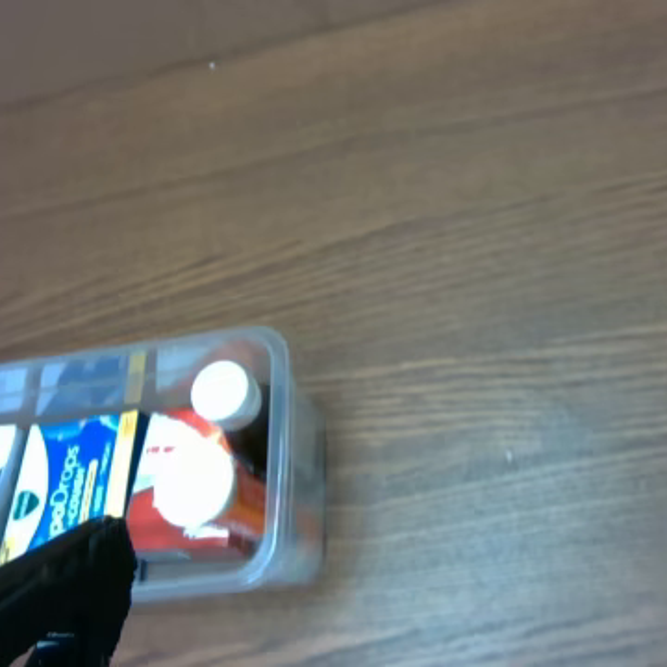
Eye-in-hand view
Q1. In order to align with the container at (108,380), should the arm translate left or right?
A1. Left

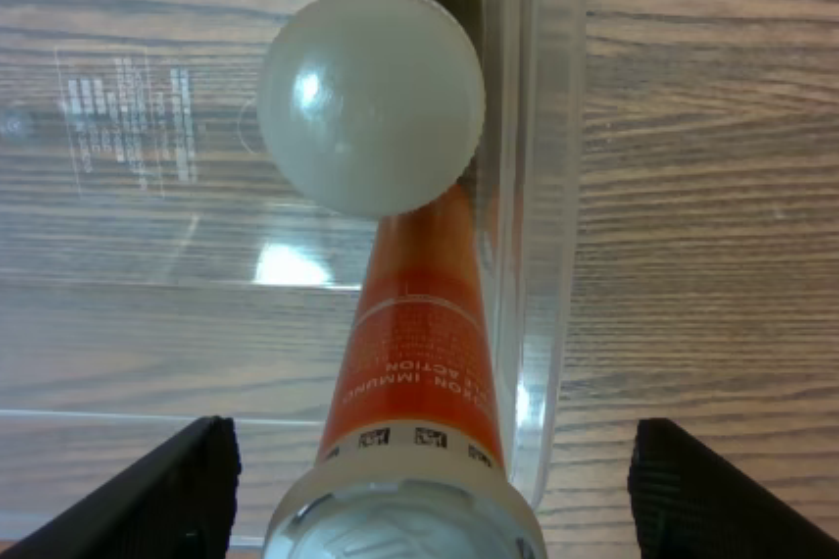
Q2. In order to align with the container at (83,281), should the arm translate left or right?
A2. Left

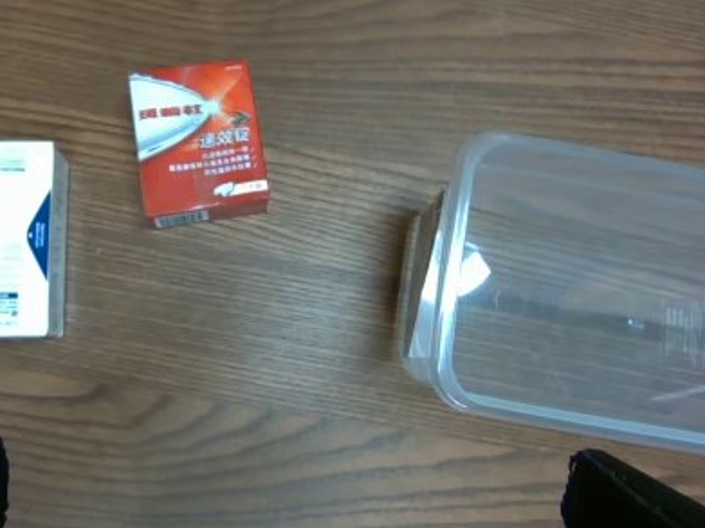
Q3. In order to align with the container at (612,269), should the arm translate left or right?
A3. Right

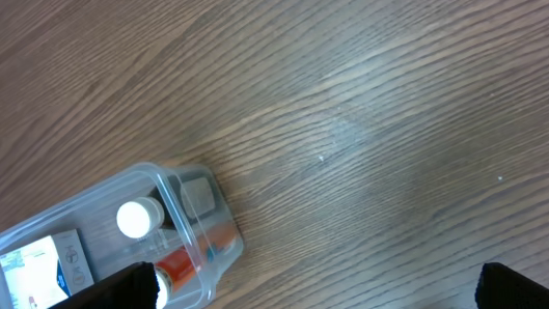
Q4. In order to align with the container at (194,205), should the arm translate left or right?
A4. Left

